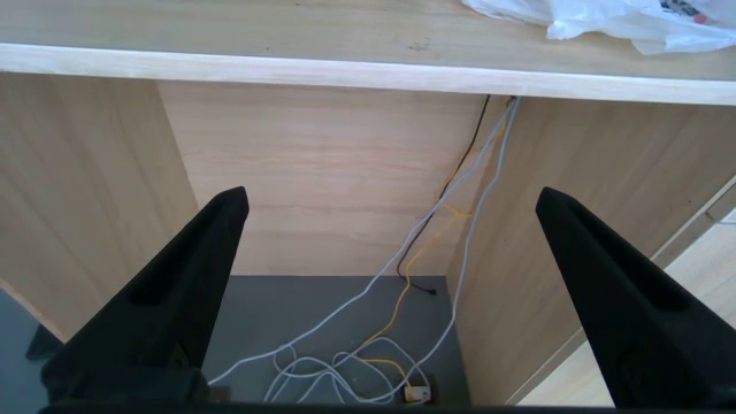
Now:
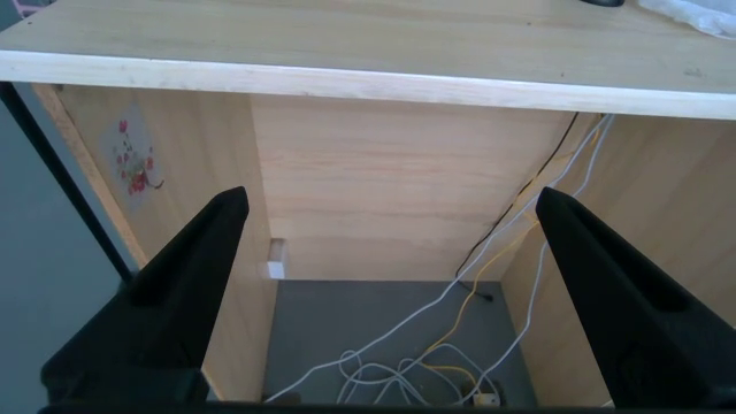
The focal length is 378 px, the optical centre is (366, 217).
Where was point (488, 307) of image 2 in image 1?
[430, 301]
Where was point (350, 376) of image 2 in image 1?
[282, 369]
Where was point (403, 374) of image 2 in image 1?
[335, 367]
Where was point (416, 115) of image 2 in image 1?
[325, 107]
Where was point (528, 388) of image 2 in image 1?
[462, 381]
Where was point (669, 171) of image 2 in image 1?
[558, 158]
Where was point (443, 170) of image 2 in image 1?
[364, 162]
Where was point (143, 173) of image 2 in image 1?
out of view
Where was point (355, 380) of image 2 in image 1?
[288, 373]
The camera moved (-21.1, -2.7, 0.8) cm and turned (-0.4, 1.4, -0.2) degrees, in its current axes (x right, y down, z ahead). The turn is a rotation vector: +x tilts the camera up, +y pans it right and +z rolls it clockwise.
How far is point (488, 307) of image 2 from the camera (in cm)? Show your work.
Match in image 1: (430, 301)
Lens distortion: small
Corrected for the turn = (430, 301) rotated by (0.4, -1.4, 0.2) degrees = (420, 298)
Parallax in x = 420 − 488 = -68 px
Pixels from centre = 420 − 366 = 54 px
Depth = (focal length × move right − pixels from centre × move ahead) / parallax = (378 × (-21.1) − 54 × 0.8) / (-68) = (-7975.8 − 43.2) / (-68) = -8019 / (-68) = 117.9 cm
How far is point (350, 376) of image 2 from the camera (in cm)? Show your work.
Match in image 1: (282, 369)
Lens distortion: small
Corrected for the turn = (282, 369) rotated by (0.4, -1.4, 0.2) degrees = (272, 366)
Parallax in x = 272 − 350 = -78 px
Pixels from centre = 272 − 366 = -94 px
Depth = (focal length × move right − pixels from centre × move ahead) / parallax = (378 × (-21.1) − (-94) × 0.8) / (-78) = (-7975.8 − (-75.2)) / (-78) = -7900.6 / (-78) = 101.3 cm
